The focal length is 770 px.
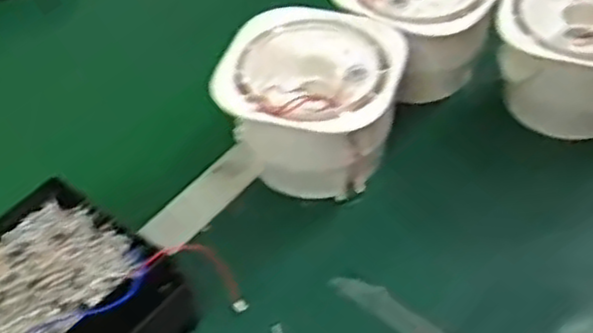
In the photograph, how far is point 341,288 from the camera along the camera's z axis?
573mm

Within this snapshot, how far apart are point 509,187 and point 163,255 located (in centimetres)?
33.5

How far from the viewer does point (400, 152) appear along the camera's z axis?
713 mm

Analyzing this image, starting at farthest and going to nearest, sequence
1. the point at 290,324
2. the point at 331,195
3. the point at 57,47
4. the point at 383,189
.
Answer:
the point at 57,47
the point at 383,189
the point at 331,195
the point at 290,324

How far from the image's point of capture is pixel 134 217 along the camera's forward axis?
1.020m

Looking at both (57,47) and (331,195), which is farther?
(57,47)

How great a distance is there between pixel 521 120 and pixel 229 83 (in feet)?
0.829

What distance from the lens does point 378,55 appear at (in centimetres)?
61.4

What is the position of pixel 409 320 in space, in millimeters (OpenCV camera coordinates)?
(81, 111, 553)

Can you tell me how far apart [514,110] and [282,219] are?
0.219 m

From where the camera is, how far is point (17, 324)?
504 millimetres

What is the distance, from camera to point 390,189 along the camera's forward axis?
726 millimetres

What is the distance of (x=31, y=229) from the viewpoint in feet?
1.816

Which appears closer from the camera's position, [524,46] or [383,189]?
[524,46]

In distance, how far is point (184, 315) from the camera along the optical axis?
531 millimetres

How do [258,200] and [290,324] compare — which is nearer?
[290,324]

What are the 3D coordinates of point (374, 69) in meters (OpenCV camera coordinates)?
(0.061, -0.076, 0.601)

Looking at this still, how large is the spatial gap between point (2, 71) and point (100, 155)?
0.502 feet

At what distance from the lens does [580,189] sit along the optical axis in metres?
0.674

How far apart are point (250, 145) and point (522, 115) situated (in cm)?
23.4

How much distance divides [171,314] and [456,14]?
0.325m

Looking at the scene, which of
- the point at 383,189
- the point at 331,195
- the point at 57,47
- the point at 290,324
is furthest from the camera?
the point at 57,47

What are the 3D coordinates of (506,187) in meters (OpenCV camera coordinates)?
(0.192, 0.019, 0.698)
